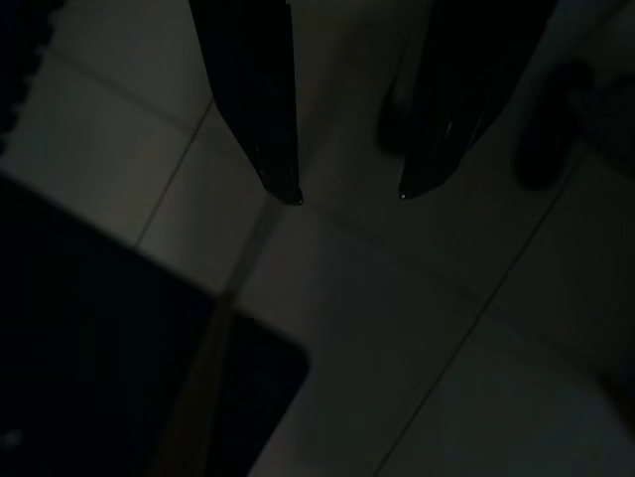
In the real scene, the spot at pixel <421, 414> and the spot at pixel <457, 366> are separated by 12.2 centimetres, point to point.
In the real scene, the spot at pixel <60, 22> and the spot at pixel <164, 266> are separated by 47.2 centimetres, point to point.
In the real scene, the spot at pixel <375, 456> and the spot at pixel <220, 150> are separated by 66.9 centimetres, point to point.
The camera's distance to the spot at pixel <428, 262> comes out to 71.3 centimetres.
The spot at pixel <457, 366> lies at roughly 73.8 centimetres from the camera.
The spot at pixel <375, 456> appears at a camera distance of 78.3 centimetres.
